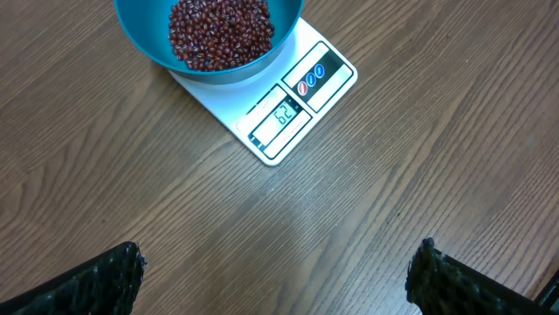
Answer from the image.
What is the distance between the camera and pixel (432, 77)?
0.345 m
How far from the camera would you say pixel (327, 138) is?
0.330 m
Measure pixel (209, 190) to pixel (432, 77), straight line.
0.300 m
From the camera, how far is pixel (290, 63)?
0.320 m
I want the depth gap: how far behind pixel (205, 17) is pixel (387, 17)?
0.058 m
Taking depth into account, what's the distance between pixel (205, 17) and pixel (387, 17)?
0.224 m
